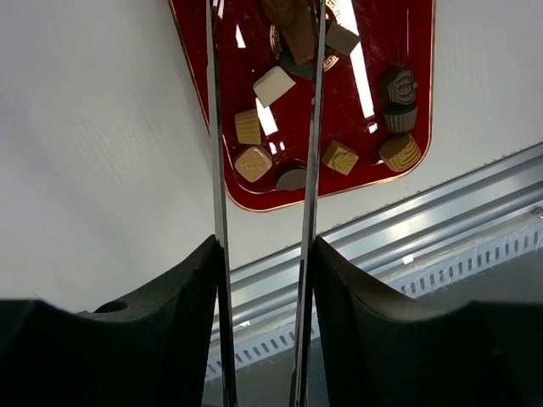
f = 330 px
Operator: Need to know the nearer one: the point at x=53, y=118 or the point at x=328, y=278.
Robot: the point at x=328, y=278
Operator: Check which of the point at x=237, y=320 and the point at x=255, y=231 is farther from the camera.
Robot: the point at x=237, y=320
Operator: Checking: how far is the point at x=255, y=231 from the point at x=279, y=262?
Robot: ~1.7 inches
